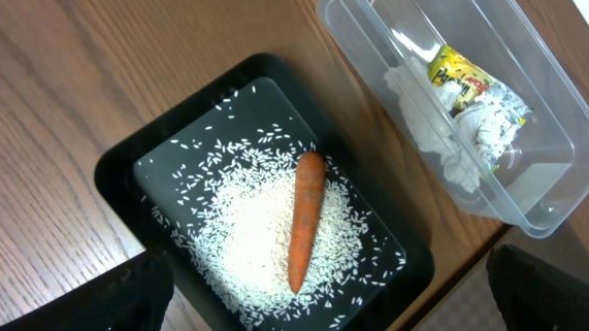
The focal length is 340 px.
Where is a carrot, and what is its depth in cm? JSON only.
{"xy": [311, 169], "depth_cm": 31.3}
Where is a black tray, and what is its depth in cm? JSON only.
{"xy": [262, 71], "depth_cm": 33.4}
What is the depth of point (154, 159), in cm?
30.6
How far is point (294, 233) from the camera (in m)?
0.31
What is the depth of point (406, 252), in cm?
35.2
